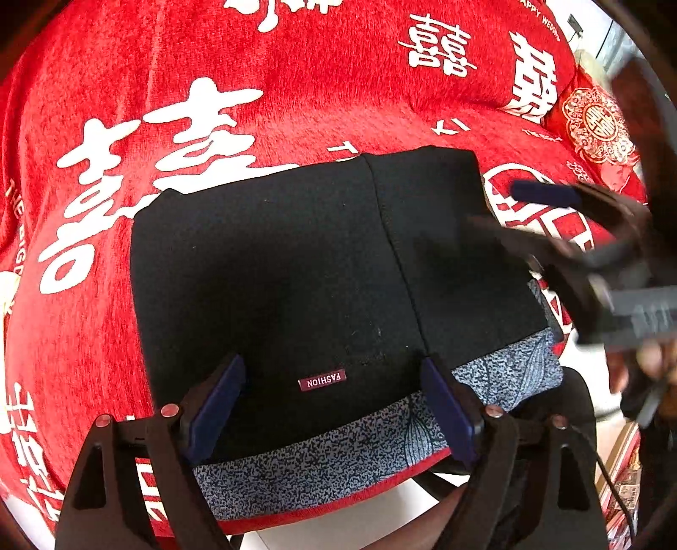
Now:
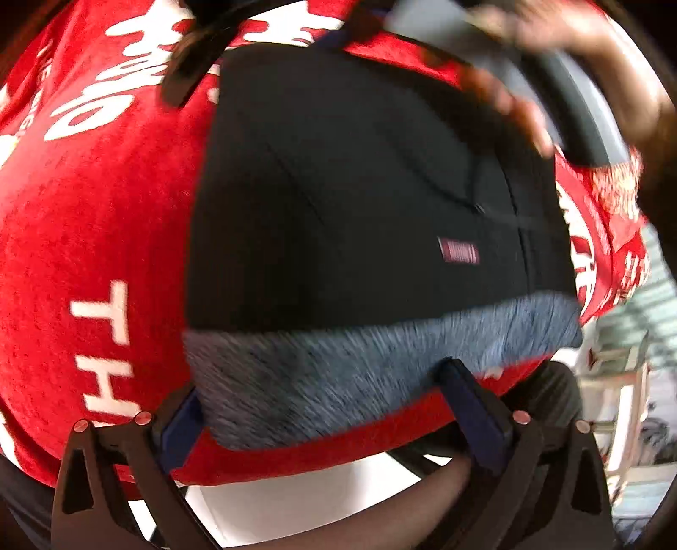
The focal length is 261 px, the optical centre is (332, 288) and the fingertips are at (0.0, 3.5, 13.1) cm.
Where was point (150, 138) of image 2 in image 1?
[115, 298]
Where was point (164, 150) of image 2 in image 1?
[126, 310]
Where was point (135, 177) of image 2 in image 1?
[114, 337]
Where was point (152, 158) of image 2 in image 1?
[120, 319]
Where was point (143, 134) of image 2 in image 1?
[110, 293]
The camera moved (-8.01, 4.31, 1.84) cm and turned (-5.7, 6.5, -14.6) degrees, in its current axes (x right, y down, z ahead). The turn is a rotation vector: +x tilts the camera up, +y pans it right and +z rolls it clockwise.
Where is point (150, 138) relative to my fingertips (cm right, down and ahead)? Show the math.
In image 1: (115, 298)
Lens distortion: too large to triangulate
Estimated depth ≈ 12.3 cm
Right of the camera ≈ -12.4 cm
Down from the camera ≈ -10.2 cm
From the fingertips = (right, down, depth) - fingertips = (-12.4, -10.2, 12.3) - (0.0, 3.5, 13.1) = (-12.4, -13.7, -0.8) cm
Between the fingers? no
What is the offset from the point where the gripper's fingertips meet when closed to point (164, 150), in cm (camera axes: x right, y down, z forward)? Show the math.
In image 1: (126, 310)
Lens distortion: too large to triangulate
Estimated depth ≈ 12.4 cm
Right of the camera ≈ -10.7 cm
Down from the camera ≈ -8.8 cm
From the fingertips = (right, down, depth) - fingertips = (-10.7, -8.8, 12.4) - (0.0, 3.5, 13.1) = (-10.7, -12.3, -0.7) cm
Between the fingers? no
